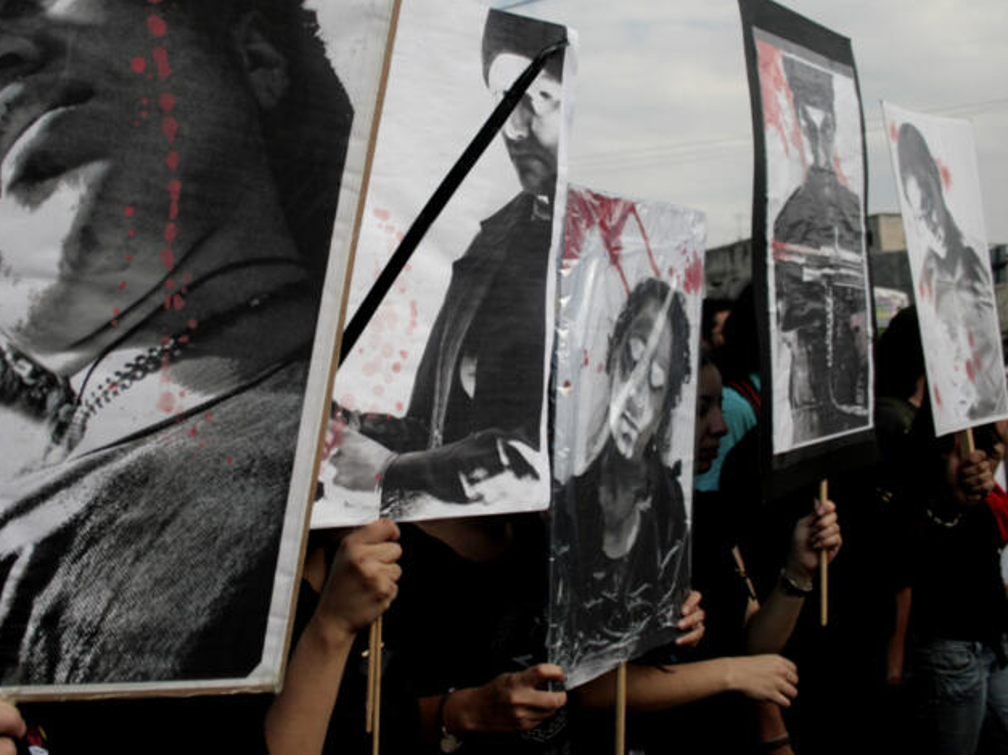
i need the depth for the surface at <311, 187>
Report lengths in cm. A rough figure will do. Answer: Maybe 166 cm.
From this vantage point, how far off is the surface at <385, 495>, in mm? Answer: Depth: 2166 mm.
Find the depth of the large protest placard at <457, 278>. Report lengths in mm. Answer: Around 2297 mm.
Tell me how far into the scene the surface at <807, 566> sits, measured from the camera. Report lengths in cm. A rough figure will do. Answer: Roughly 284 cm from the viewpoint.
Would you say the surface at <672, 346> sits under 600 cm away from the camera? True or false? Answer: true
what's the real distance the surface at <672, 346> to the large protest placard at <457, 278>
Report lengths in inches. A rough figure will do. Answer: approx 20 in
